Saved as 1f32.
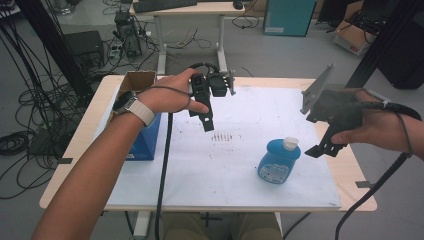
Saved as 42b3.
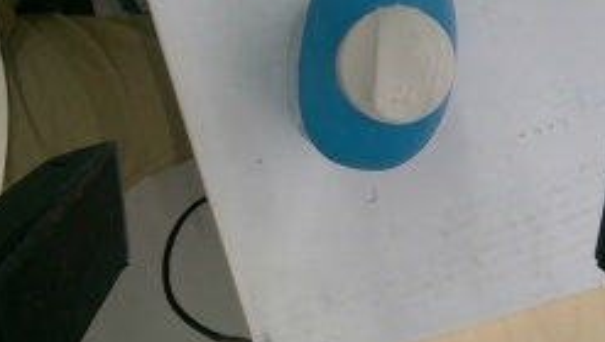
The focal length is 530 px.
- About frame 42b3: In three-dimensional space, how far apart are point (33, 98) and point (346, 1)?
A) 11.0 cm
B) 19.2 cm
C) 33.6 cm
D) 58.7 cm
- C
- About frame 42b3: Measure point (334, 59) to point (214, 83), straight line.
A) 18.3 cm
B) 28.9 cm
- A
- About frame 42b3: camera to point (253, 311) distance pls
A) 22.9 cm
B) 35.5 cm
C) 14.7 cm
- B
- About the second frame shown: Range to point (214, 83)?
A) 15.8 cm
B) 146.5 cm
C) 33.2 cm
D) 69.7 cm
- C
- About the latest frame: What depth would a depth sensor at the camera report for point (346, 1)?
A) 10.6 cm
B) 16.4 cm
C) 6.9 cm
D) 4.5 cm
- B
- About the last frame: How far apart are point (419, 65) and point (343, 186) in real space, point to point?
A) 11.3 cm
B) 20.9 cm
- B
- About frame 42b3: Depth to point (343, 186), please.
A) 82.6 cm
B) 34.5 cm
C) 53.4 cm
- B
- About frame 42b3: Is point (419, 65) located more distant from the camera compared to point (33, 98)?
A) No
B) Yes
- A
